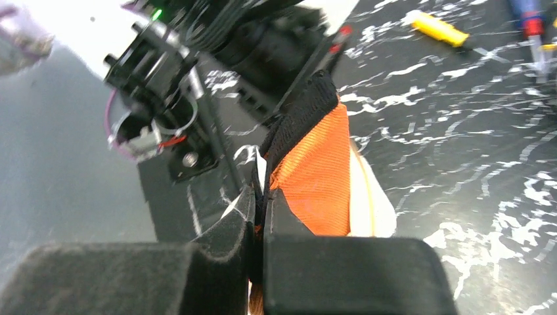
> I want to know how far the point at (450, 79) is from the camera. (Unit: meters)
0.409 meters
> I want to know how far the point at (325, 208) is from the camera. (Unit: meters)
0.157 meters
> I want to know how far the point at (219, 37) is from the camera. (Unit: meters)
0.177 meters
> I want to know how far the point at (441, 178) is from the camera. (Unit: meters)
0.353 meters
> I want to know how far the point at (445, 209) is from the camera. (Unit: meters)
0.338 meters
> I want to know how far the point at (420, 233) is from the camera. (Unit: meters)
0.330 meters
